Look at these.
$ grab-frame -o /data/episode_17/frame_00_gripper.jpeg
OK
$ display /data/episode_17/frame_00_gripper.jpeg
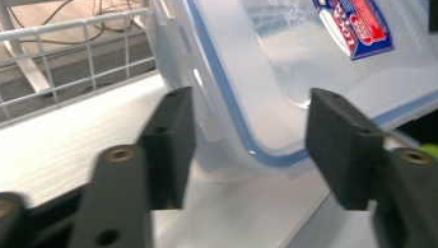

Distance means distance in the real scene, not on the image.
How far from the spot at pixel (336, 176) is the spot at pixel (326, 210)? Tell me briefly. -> Close to 0.336 m.
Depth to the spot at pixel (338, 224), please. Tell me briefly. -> Estimated at 0.375 m.
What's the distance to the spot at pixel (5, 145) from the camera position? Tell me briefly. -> Looks like 0.392 m.
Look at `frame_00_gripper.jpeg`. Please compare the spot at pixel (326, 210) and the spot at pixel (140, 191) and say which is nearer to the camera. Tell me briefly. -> Going with the spot at pixel (140, 191).
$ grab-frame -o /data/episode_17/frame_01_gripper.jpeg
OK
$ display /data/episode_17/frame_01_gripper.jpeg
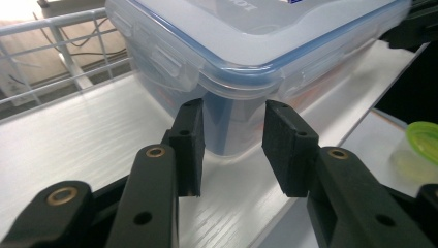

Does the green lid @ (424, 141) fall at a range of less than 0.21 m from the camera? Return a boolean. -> False
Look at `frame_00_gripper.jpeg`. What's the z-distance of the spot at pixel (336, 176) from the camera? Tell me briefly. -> Roughly 0.090 m.
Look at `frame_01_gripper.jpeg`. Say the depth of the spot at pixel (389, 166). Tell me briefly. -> 0.398 m from the camera.
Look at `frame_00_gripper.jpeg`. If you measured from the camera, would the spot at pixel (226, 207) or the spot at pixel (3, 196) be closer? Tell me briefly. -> The spot at pixel (3, 196), by the look of it.
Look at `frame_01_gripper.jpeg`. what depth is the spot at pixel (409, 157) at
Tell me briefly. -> Close to 0.374 m.
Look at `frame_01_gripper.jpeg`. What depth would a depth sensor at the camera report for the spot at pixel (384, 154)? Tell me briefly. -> The camera is 0.417 m from the spot at pixel (384, 154).
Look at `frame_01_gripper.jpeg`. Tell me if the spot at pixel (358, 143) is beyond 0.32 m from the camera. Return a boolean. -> True
